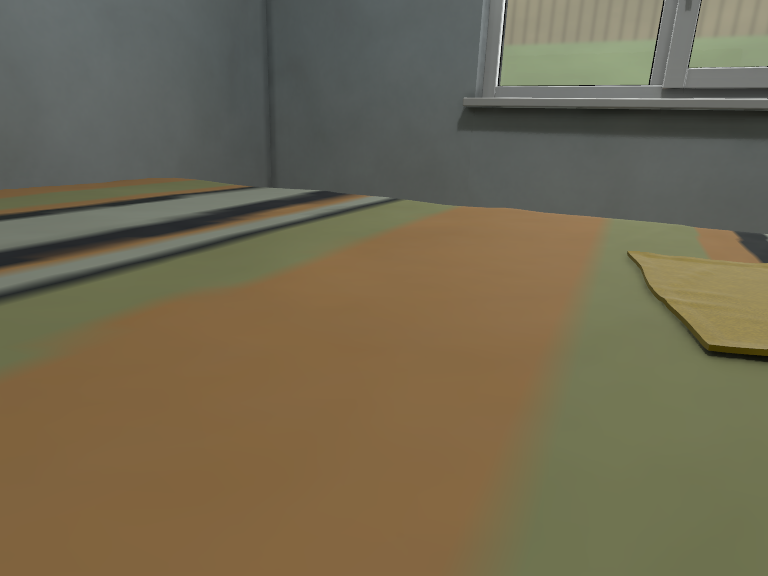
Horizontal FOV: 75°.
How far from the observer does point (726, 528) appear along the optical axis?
0.189 metres

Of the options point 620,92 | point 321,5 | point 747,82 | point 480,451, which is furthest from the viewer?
point 321,5

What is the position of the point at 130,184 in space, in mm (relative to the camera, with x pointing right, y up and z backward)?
(-585, 239, -1160)

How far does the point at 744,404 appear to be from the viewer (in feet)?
0.922

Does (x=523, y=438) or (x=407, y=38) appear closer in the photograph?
(x=523, y=438)

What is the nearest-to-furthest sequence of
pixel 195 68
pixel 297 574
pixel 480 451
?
pixel 297 574, pixel 480 451, pixel 195 68

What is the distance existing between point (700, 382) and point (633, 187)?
160.5 cm

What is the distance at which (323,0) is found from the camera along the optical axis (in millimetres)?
2024

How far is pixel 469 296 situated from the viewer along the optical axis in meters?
0.446

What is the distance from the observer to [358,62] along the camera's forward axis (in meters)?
2.027

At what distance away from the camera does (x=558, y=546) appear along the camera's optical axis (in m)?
0.180

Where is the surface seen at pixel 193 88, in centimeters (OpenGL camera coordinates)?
(-70.9, 74.2, -186.8)

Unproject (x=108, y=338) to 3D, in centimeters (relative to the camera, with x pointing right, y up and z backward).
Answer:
(-18.5, -3.4, -33.8)

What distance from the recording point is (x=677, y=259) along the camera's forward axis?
23.35 inches

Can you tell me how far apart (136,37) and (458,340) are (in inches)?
69.22

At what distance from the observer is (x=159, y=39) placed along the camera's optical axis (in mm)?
1707

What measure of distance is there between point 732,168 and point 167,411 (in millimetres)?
1844

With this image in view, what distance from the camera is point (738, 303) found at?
1.444ft

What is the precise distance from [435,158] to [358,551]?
192.5 cm

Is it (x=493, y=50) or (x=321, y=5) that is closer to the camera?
(x=493, y=50)

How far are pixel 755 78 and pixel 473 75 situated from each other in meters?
0.880

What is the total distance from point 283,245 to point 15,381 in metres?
0.357

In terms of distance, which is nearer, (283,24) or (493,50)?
(493,50)
